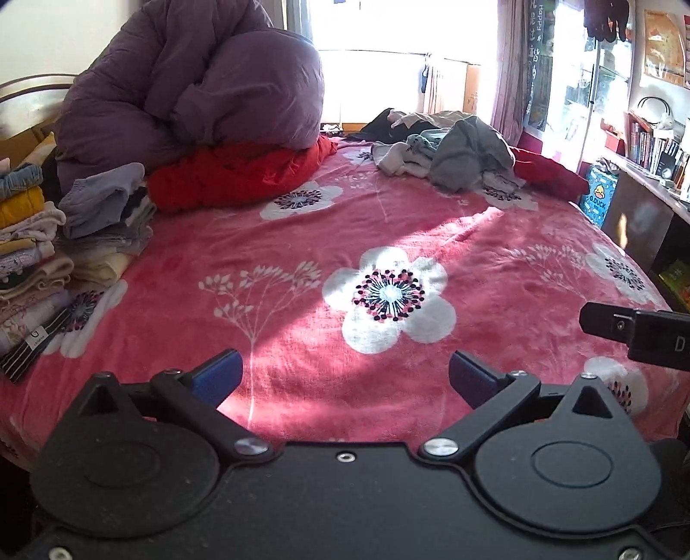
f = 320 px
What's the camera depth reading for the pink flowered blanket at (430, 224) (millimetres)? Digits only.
673
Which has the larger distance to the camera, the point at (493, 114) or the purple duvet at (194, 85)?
point at (493, 114)
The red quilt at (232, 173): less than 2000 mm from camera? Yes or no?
Yes
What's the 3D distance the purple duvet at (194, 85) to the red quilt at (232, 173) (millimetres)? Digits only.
270
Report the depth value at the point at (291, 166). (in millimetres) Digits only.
833
